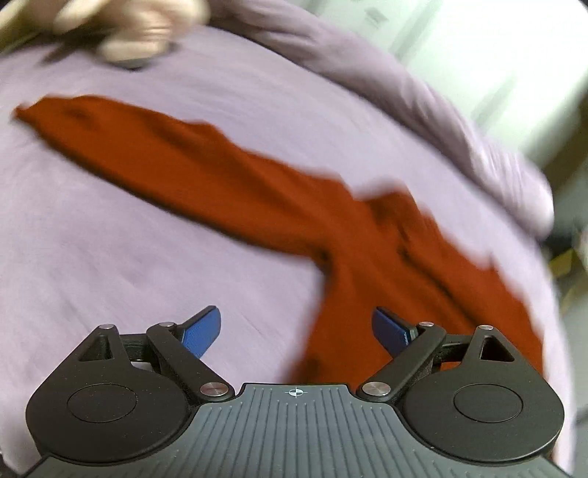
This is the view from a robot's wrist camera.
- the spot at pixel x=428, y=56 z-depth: 149.1 cm.
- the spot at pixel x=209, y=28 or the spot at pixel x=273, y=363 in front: The spot at pixel x=273, y=363.
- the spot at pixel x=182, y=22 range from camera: 33.9 cm.
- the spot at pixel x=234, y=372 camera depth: 15.6 cm.
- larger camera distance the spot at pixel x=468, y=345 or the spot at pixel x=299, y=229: The spot at pixel x=299, y=229.
